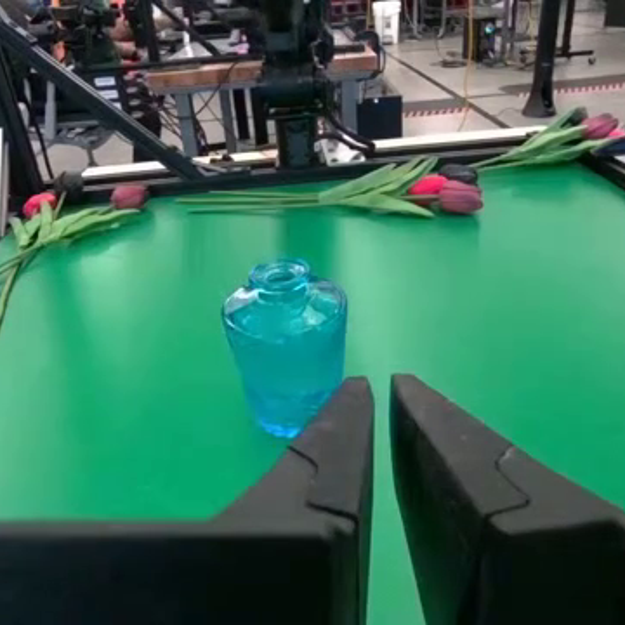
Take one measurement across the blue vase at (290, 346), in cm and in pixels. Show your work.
Real span ≈ 6.2 cm
Opposite edges: (237, 363), (345, 329)
Span in the image = √((345 - 237)² + (363 - 329)²) = 113 px
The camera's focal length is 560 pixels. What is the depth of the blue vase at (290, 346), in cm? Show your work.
Depth = focal length · real span / span in the image = 560 · 6.2 / 113 = 30.7 cm
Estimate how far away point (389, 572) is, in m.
0.26
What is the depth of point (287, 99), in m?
0.69
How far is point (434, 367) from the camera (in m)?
0.38
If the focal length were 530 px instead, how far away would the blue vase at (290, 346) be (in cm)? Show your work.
Depth = focal length · real span / span in the image = 530 · 6.2 / 113 = 29.1 cm
